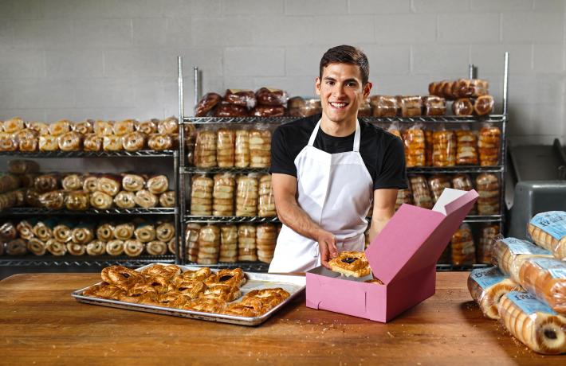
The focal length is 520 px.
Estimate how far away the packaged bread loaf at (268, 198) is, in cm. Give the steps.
Opposite edges: (265, 174), (267, 217)
Actual span ≈ 30.7 cm
Span in the image = √((267 − 265)² + (217 − 174)²) = 43 px
Distance = focal length × actual span ÷ span in the image = 520 × 30.7 ÷ 43 = 371.3 cm
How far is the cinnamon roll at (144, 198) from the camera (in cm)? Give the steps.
Opposite edges: (134, 198), (157, 198)
Actual span ≈ 17.4 cm
Span in the image = 157 − 134 = 23 px
Distance = focal length × actual span ÷ span in the image = 520 × 17.4 ÷ 23 = 393.4 cm
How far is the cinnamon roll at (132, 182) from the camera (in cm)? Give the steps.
Opposite edges: (121, 182), (145, 182)
Actual span ≈ 17.9 cm
Span in the image = 145 − 121 = 24 px
Distance = focal length × actual span ÷ span in the image = 520 × 17.9 ÷ 24 = 387.8 cm
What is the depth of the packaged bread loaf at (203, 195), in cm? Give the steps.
Opposite edges: (203, 174), (200, 216)
Actual span ≈ 30.6 cm
Span in the image = √((203 − 200)² + (216 − 174)²) = 42 px
Distance = focal length × actual span ÷ span in the image = 520 × 30.6 ÷ 42 = 378.9 cm
